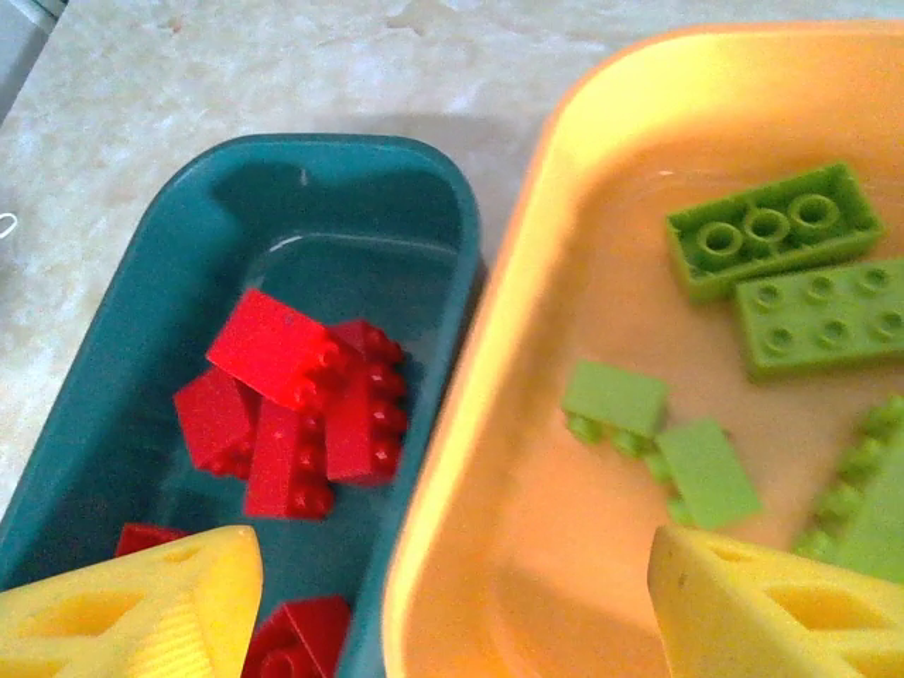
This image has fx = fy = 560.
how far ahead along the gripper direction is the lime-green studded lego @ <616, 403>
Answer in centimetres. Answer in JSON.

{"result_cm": 9.0}

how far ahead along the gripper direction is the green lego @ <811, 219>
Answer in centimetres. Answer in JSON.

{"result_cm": 13.0}

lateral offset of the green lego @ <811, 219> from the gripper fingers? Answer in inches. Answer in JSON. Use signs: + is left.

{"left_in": -5.1}

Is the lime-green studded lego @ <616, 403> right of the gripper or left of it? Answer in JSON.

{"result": "right"}

